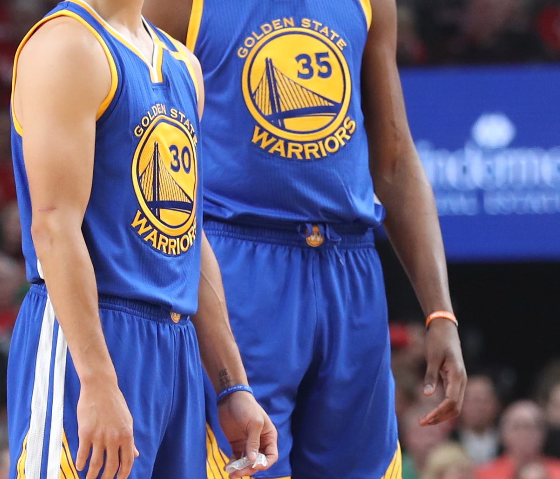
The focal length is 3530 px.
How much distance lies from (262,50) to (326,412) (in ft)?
2.80

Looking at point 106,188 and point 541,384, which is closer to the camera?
point 106,188

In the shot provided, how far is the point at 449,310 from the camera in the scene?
837cm

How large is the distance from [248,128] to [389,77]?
23.0 inches

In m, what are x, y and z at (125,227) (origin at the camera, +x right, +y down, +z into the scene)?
(-0.31, -0.02, 7.10)

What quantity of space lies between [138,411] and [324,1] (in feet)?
5.48

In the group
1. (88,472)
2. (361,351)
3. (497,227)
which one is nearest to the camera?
(88,472)

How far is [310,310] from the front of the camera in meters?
8.17

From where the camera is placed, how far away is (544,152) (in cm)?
1962

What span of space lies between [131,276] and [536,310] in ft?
53.6

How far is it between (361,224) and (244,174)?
1.20 feet

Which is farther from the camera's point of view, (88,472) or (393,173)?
(393,173)

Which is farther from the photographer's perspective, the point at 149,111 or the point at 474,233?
the point at 474,233

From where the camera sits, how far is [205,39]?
827 cm

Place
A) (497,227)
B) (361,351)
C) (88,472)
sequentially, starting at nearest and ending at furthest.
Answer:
1. (88,472)
2. (361,351)
3. (497,227)

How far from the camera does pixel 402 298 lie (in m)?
21.0

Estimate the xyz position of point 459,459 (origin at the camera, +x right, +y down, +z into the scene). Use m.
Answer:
(0.88, 1.07, 17.27)

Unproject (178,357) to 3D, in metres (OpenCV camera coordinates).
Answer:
(-0.21, 0.24, 7.26)

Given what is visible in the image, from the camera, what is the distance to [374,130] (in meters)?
8.67

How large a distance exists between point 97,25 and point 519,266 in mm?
16256

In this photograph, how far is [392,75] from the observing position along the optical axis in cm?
865

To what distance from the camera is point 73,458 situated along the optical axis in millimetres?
6933

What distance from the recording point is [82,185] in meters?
6.88
